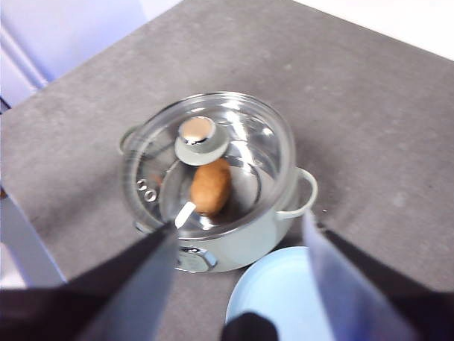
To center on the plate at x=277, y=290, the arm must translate right.
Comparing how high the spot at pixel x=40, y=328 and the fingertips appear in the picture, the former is lower.
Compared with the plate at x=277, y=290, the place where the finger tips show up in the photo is higher.
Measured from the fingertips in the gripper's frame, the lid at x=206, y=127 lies 45 millimeters left, 37 millimeters down and 275 millimeters forward.
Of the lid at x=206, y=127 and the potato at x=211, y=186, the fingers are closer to the lid.
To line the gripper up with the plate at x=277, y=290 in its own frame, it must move 267 millimeters down.
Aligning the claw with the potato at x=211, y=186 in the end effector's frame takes 45 millimeters left and 127 millimeters down.
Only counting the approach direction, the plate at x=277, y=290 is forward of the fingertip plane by 257 millimeters.
